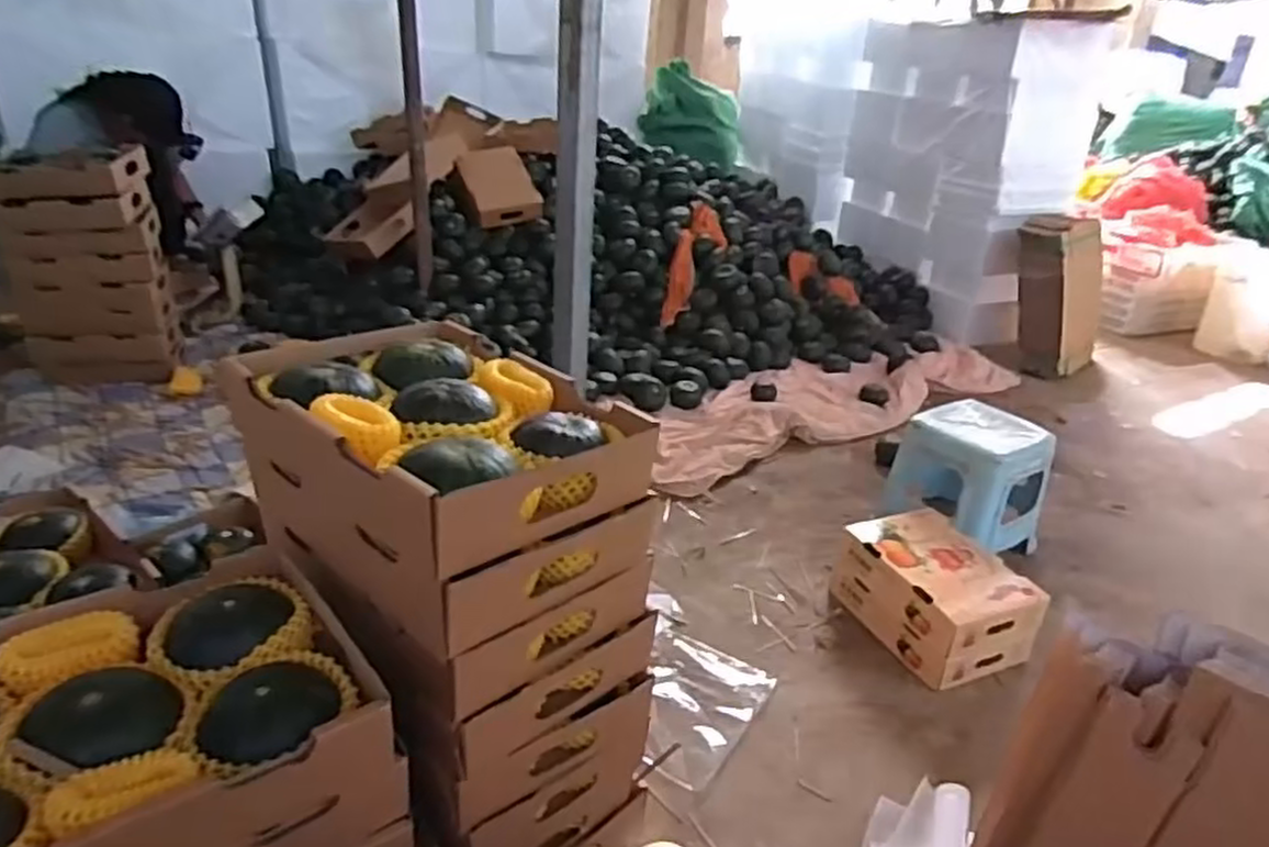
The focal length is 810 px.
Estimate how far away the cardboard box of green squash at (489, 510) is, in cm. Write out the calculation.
Endpoints: (253, 482), (658, 423)
True size ≈ 35.1 cm
Size in the image = √((658 − 253)² + (482 − 423)²) = 409 px
Distance from the camera = focal length × true size / size in the image = 810 × 35.1 / 409 = 69.5 cm
